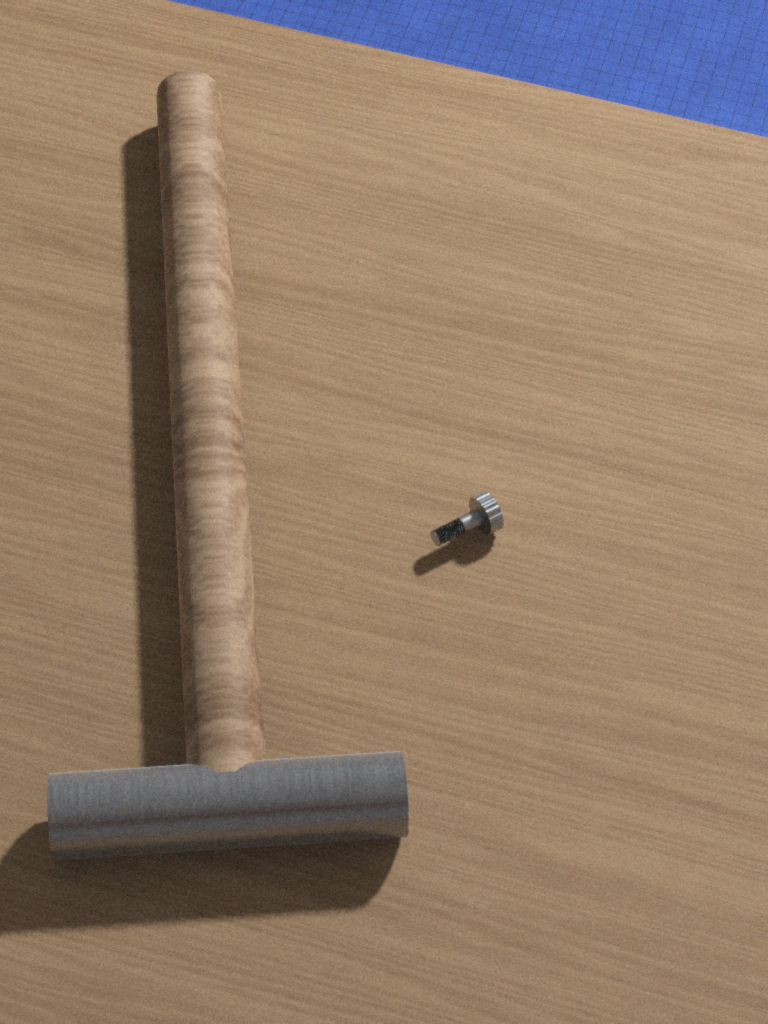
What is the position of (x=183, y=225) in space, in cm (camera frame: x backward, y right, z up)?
(-84.8, -7.3, 10.5)

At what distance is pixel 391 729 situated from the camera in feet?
2.478

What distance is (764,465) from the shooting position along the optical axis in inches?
32.37

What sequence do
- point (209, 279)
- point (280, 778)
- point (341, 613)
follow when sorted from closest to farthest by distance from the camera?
point (280, 778)
point (341, 613)
point (209, 279)

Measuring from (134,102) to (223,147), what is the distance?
0.055 meters

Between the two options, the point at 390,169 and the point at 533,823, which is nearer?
the point at 533,823

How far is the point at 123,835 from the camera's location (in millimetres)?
708

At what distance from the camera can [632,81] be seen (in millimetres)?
2240

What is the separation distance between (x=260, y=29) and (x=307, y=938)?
0.402 meters

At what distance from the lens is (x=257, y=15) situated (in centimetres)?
227.9

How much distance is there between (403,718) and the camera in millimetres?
758

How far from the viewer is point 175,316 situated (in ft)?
2.712

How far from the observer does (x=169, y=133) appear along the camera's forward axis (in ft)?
2.878

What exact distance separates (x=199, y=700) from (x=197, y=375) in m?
0.130

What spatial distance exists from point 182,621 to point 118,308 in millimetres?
152

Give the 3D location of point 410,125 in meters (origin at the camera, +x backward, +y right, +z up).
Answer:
(-0.915, 0.010, 0.152)

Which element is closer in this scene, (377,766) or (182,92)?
(377,766)

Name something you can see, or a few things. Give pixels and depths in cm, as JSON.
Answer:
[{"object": "hammer", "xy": [215, 576], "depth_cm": 75.8}]
